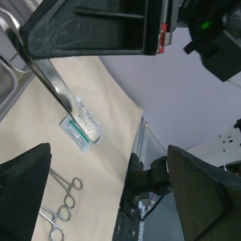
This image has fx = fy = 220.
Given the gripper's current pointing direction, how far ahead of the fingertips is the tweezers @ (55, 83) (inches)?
Measured along the approach axis, the fingertips are short of the tweezers @ (55, 83) by 0.7 inches.
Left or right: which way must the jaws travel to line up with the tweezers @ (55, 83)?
Compared with the jaws, the tweezers @ (55, 83) is off to the left.
